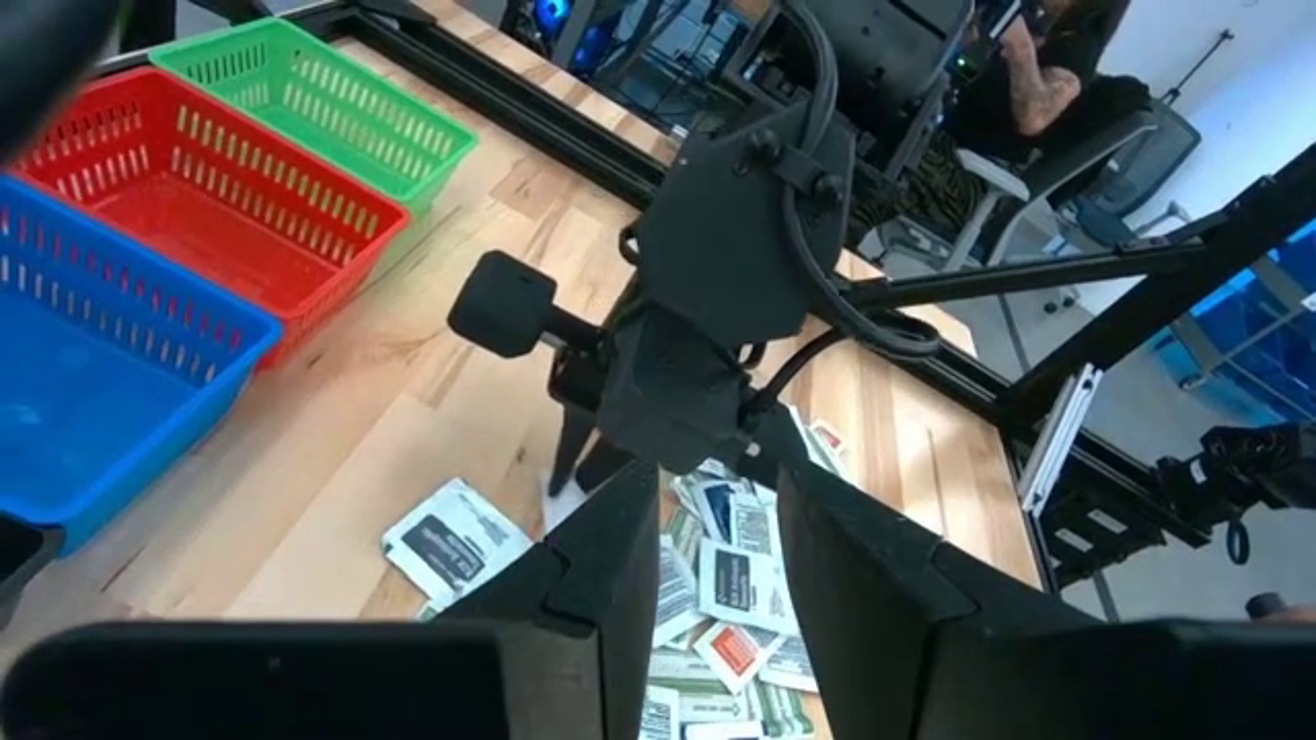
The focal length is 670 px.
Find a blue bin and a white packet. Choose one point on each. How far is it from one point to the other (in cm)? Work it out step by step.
Blue bin: pixel (134, 346), depth ≈ 29.7 cm
White packet: pixel (455, 541), depth ≈ 31.7 cm
Offset across the image ≈ 16.7 cm
Depth offset = 31.7 − 29.7 = 2.0 cm
Distance = √(offset across the image² + depth offset²) = √(16.7² + 2.0²) = 16.8 cm
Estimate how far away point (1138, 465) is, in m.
0.735
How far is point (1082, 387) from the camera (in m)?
0.614
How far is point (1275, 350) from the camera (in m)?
3.567
